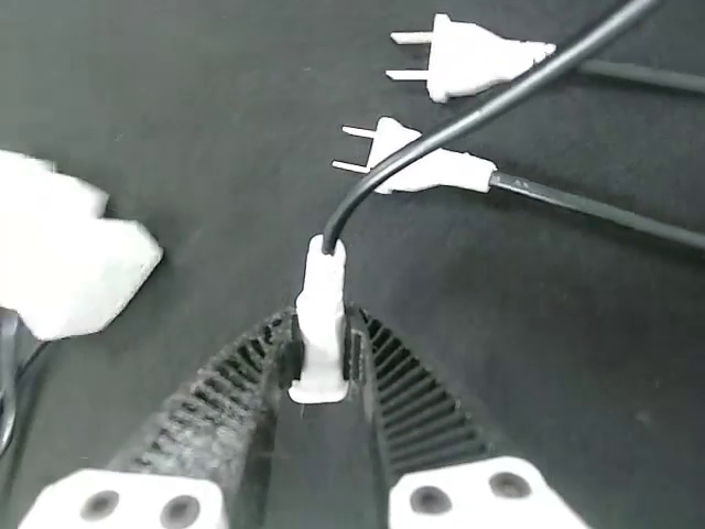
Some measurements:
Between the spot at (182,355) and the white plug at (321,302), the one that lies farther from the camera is the spot at (182,355).
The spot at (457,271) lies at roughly 16.9 centimeters from the camera.
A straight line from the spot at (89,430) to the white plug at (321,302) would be 14.5 centimeters long.
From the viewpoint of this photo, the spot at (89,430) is 21.0 centimeters away.
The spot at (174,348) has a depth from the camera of 20.0 centimeters.
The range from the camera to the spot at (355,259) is 18.0 centimeters.
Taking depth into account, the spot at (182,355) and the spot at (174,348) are 0.4 centimeters apart.
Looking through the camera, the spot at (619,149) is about 15.6 centimeters away.
